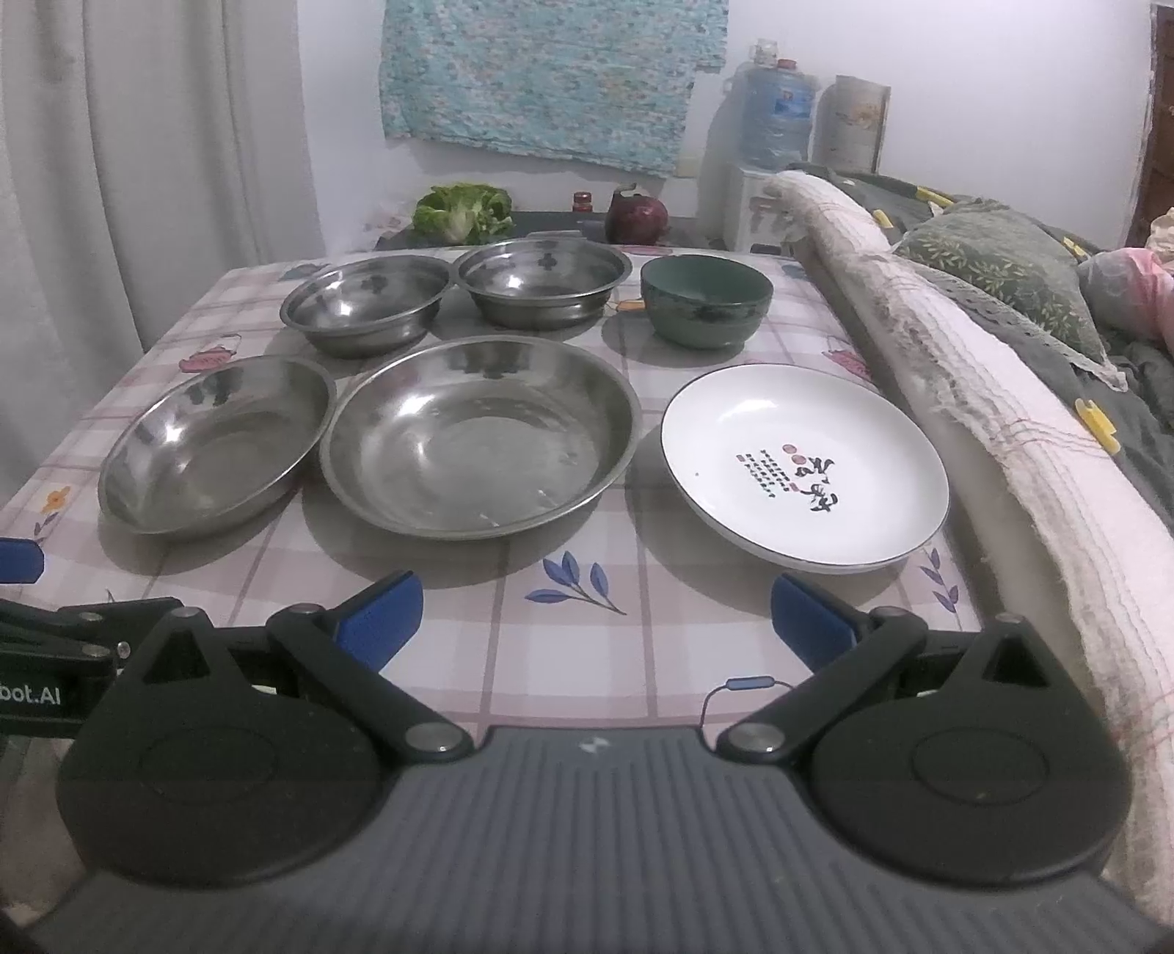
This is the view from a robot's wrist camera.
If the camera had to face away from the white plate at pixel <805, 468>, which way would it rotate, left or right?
left
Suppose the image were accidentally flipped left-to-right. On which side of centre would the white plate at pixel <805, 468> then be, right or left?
left
